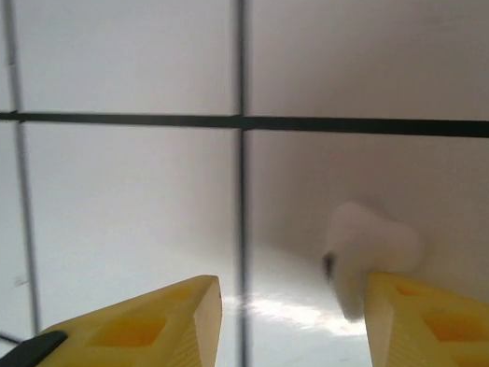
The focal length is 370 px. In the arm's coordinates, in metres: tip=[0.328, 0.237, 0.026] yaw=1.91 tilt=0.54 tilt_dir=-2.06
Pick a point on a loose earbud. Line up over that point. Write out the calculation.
Loose earbud: at (370, 248)
Where the gripper would land: (310, 273)
Error right in the image ≈ 0.017 m
Error up in the image ≈ 0.009 m
Image right, in the arm's axes = (cos(yaw), sin(yaw)) = (cos(1.91), sin(1.91)) = (-0.333, 0.943)
Image up, in the arm's axes = (-sin(yaw), cos(yaw)) = (-0.943, -0.333)
Move = error right × image right + error up × image up = 0.017 × (-0.333, 0.943) + 0.009 × (-0.943, -0.333) = (-0.014, 0.013) m
Target = tip + move = (0.328, 0.237) + (-0.014, 0.013) = (0.314, 0.250) m
Length of the move = √((-0.014)² + 0.013²) = 0.019 m
Lined up before moving (within 0.02 m)? 0.019 < 0.02, so yes
